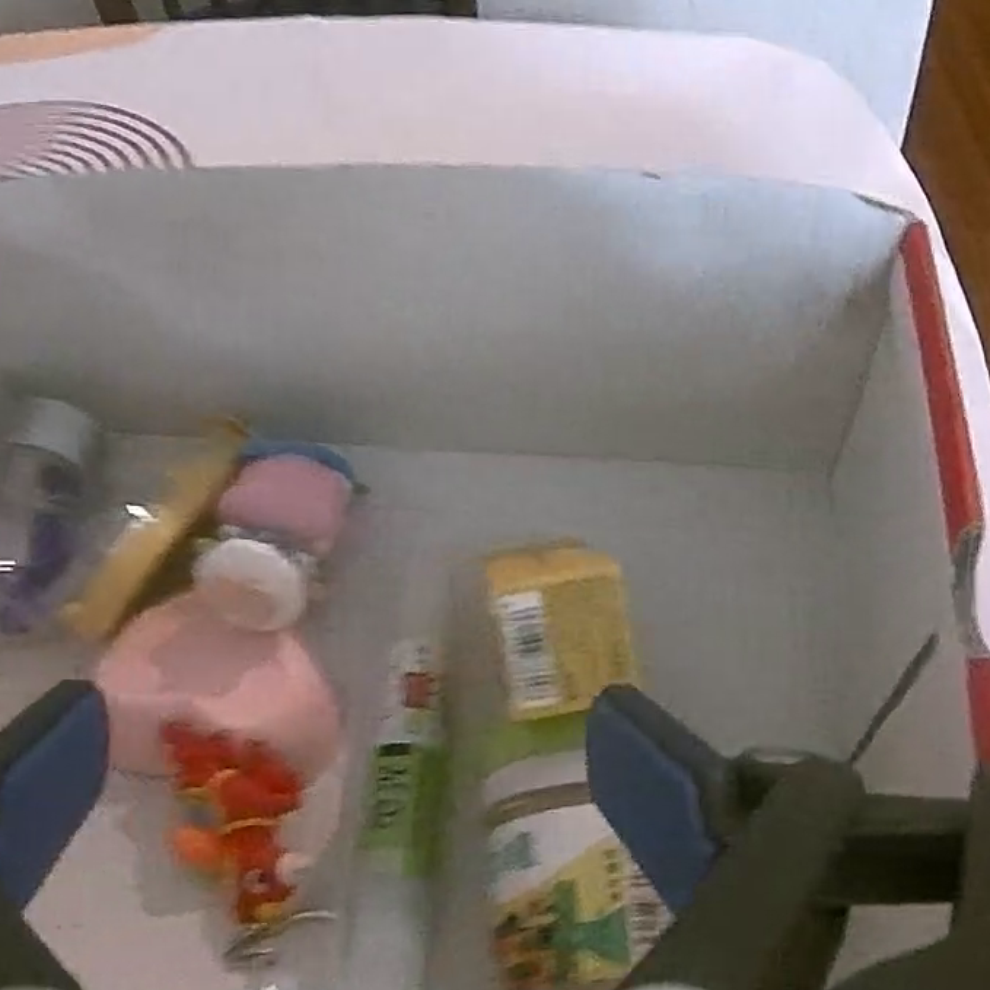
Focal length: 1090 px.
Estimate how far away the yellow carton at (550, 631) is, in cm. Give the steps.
Physical span ≈ 2.9 cm
Edge pixels: (496, 642), (627, 616)
Apparent span = √((627 − 496)² + (642 − 616)²) = 134 px
Distance = focal length × physical span ÷ apparent span = 1090 × 2.9 ÷ 134 = 23.6 cm
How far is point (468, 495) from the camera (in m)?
0.332
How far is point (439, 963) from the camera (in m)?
0.250
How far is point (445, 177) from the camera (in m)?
0.265
